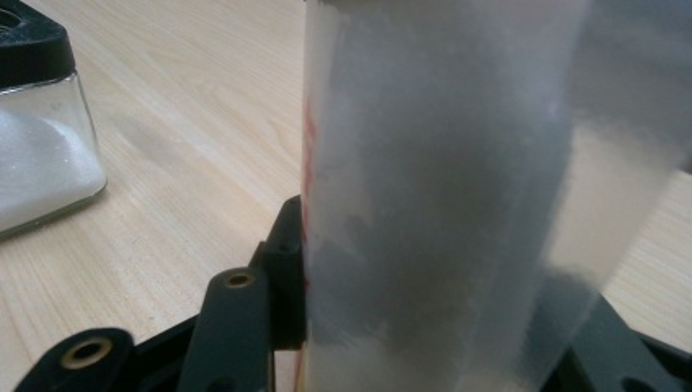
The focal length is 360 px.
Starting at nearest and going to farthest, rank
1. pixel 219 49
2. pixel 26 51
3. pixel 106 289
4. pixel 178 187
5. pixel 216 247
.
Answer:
pixel 26 51, pixel 106 289, pixel 216 247, pixel 178 187, pixel 219 49

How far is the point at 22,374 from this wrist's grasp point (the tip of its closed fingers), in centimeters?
13.5

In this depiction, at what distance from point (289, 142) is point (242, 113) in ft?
0.172

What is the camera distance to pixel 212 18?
0.443 m

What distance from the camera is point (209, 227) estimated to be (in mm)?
191

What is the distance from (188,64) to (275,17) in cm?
21.3

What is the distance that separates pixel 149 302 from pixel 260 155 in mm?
125

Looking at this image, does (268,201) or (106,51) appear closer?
(268,201)

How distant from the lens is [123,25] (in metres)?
0.372

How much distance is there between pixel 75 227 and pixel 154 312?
0.066m

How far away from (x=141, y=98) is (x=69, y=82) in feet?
0.458

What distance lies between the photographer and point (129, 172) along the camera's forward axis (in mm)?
211

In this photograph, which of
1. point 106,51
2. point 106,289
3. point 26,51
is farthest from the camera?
point 106,51

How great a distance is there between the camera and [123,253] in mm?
168

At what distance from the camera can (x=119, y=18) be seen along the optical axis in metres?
0.382

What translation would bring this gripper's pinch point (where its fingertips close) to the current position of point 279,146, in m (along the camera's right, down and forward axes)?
(-0.058, -0.043, 0.153)

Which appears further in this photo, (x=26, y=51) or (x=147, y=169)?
(x=147, y=169)

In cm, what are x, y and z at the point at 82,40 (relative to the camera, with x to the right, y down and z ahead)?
(-24.5, -14.5, 32.8)

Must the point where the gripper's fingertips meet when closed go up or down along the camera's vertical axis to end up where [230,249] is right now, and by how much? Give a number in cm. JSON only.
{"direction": "down", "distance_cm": 2.1}

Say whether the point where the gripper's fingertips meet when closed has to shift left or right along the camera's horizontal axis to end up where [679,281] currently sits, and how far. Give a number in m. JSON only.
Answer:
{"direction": "right", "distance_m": 0.224}

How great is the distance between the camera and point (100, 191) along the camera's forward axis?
19.4cm

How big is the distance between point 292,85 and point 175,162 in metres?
0.160

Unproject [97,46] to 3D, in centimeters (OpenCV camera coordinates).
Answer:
(-22.9, -13.8, 32.5)

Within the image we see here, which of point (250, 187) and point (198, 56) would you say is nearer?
point (250, 187)

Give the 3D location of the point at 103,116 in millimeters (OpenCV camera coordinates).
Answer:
(-169, -55, 247)

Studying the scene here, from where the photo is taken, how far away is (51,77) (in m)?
0.138

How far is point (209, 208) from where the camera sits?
0.663 ft
